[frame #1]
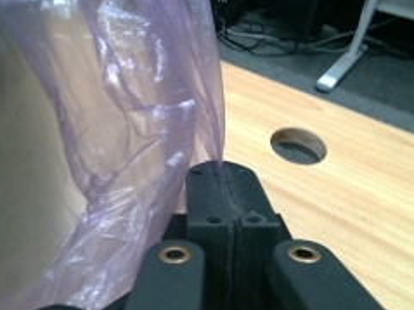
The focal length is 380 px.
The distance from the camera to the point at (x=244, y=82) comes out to 40.9 cm.
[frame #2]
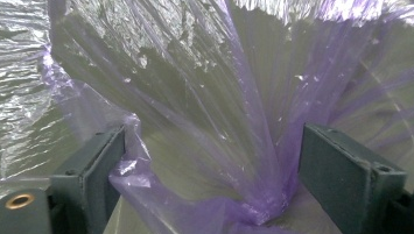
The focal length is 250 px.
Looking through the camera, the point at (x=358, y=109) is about 14.7 cm away.
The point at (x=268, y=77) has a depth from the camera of 15.4 cm.
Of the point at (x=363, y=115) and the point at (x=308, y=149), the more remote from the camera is the point at (x=363, y=115).
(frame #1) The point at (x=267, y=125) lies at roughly 35.7 cm from the camera.
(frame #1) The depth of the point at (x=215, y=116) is 12.4 cm.
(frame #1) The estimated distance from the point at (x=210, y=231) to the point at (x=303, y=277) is 2.2 cm.
